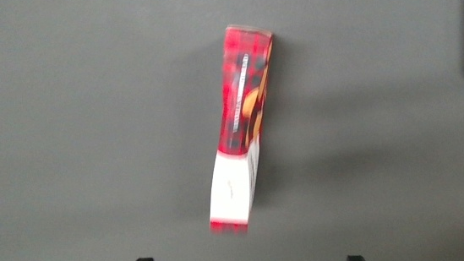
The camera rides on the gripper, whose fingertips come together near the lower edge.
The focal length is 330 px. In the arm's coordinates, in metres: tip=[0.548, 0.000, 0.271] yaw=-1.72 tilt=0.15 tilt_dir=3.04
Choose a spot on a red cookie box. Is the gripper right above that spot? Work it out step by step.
Red cookie box: at (240, 129)
Spot straight below the gripper: (260, 133)
Gap right in the image ≈ -0.018 m
Gap up in the image ≈ 0.020 m
Image right, in the arm's axes = (cos(yaw), sin(yaw)) = (cos(-1.72), sin(-1.72)) = (-0.149, -0.989)
Image up, in the arm's axes = (-sin(yaw), cos(yaw)) = (0.989, -0.149)
Move = gap right · image right + gap up · image up = -0.018 · (-0.149, -0.989) + 0.020 · (0.989, -0.149) = (0.022, 0.015) m
Goal = tip + move = (0.548, 0.000) + (0.022, 0.015) = (0.570, 0.015) m
Distance to move = √(0.022² + 0.015²) = 0.027 m
Lined up (within 0.02 m)? 0.027 ≥ 0.02, so no
